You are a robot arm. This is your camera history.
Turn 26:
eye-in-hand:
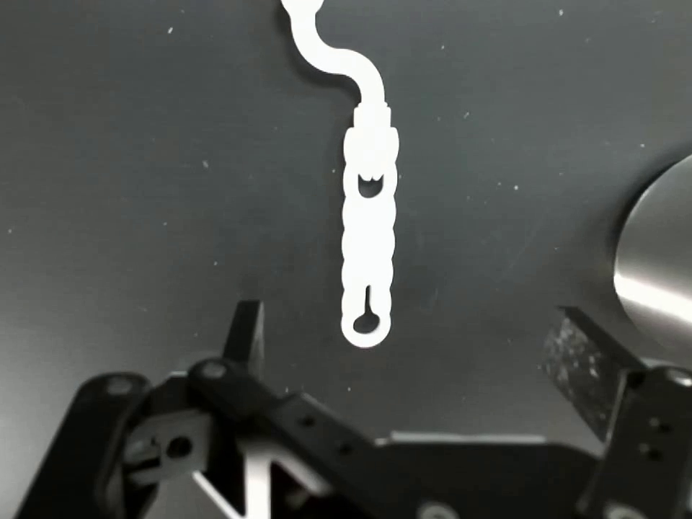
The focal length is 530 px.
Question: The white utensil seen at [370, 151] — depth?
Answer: I'd estimate 0.228 m.

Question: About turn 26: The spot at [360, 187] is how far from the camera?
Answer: That's 0.234 m.

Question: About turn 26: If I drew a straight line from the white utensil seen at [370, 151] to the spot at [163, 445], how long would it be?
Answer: I get 0.154 m.

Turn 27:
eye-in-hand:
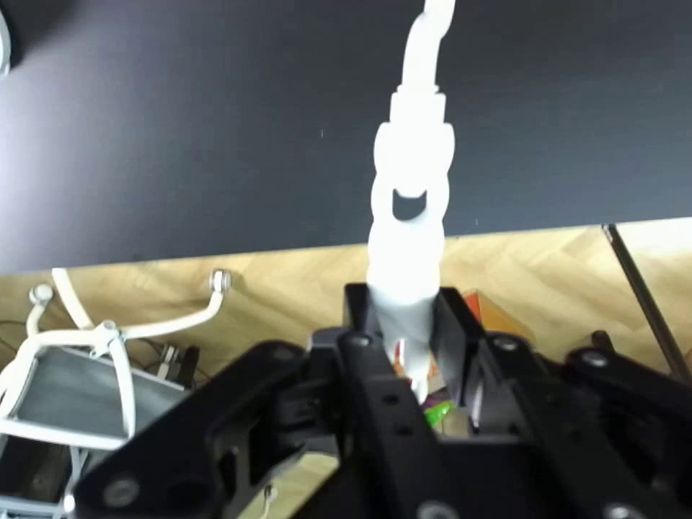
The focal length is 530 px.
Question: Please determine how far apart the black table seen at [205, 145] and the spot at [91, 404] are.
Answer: About 1.058 m.

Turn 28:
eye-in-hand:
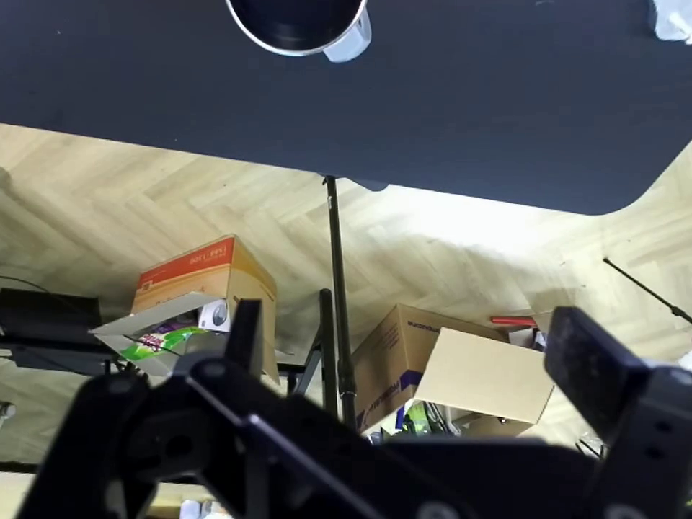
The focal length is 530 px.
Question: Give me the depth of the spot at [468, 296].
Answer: Approximately 2.110 m.

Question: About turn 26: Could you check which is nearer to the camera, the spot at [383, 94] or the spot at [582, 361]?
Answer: I'd say the spot at [582, 361].

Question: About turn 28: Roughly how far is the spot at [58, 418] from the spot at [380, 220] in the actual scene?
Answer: I get 2.021 m.

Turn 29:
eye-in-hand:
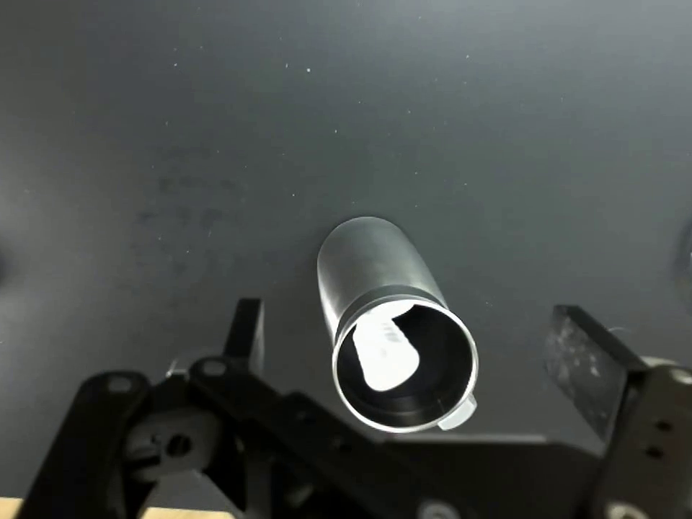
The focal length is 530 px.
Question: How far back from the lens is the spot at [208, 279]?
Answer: It's 0.531 m away.

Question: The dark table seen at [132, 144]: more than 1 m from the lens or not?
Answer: no

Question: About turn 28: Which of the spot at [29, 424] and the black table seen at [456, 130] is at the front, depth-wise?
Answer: The black table seen at [456, 130] is closer to the camera.

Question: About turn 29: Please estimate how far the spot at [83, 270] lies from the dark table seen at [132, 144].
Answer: Estimated: 0.139 m.

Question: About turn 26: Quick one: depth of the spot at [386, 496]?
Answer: Maybe 0.073 m.

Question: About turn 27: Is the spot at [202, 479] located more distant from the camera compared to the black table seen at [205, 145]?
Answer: no

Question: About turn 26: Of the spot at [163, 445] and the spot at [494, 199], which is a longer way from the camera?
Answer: It would be the spot at [494, 199].

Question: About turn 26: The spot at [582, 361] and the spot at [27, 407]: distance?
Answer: Looks like 0.235 m.

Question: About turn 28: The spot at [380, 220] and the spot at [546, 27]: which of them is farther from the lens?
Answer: the spot at [380, 220]

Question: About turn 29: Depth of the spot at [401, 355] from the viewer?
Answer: It's about 0.344 m away.

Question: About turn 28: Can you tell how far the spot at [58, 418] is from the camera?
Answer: It's roughly 2.603 m from the lens.

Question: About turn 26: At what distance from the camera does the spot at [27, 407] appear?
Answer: About 0.238 m from the camera.

